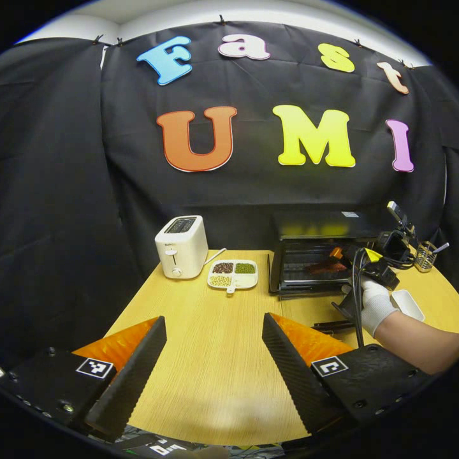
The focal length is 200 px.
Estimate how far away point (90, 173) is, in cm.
64.3
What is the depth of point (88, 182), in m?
0.64
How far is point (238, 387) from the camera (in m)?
0.27
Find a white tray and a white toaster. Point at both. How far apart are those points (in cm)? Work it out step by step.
White tray: at (241, 281), depth ≈ 57.2 cm
White toaster: at (182, 249), depth ≈ 56.7 cm
Offset across the image ≈ 20.0 cm
Depth offset = 57.2 − 56.7 = 0.5 cm
Distance = √(offset across the image² + depth offset²) = √(20.0² + 0.5²) = 20.0 cm
